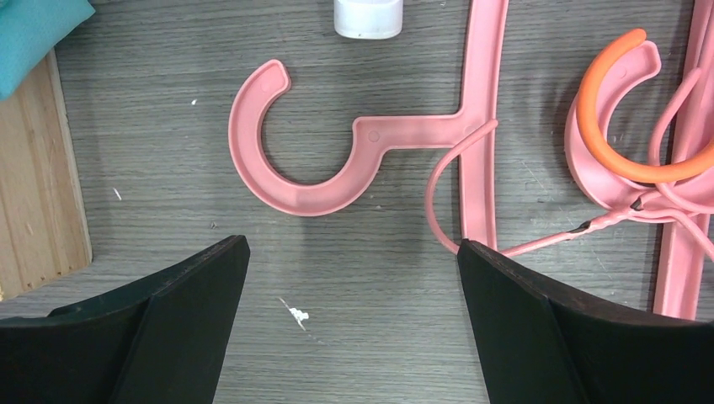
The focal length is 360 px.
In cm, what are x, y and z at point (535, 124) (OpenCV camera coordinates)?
(8.5, -3.8, 17.3)

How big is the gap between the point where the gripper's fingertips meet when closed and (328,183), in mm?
46

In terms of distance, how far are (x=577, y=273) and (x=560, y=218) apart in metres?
0.031

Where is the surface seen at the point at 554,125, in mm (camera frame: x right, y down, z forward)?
(94, -38, 172)

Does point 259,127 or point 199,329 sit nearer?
point 199,329

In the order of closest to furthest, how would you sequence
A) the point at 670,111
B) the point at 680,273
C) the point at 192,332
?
the point at 192,332, the point at 670,111, the point at 680,273

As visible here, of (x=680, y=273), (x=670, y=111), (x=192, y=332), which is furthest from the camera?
(x=680, y=273)

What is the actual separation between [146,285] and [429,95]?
5.60 inches

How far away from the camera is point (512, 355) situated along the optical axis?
0.098m

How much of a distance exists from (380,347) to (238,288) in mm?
96

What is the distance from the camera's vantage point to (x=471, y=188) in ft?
0.584

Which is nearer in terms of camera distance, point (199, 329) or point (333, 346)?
point (199, 329)

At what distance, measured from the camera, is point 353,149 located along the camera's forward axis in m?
0.179

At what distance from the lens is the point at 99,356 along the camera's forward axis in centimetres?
6.6

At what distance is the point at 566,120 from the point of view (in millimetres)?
163

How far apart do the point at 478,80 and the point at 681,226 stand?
11.6 centimetres

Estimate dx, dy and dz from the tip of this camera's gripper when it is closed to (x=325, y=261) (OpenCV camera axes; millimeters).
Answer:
(-14, 13, 47)

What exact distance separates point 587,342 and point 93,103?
0.237 metres

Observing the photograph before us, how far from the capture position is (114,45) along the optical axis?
0.186 m

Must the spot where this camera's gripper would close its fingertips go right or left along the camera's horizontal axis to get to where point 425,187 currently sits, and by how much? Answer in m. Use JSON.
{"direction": "right", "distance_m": 0.037}

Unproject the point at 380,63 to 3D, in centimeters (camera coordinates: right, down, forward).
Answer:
(1.1, -6.8, 17.5)

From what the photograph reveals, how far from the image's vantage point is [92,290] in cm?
21.4

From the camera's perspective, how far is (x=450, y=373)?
20.0cm

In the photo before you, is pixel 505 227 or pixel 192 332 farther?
pixel 505 227

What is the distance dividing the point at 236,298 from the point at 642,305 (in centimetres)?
19.7

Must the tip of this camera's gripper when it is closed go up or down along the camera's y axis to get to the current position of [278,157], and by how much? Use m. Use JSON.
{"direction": "up", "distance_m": 0.042}

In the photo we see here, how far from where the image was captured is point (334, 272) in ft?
0.646
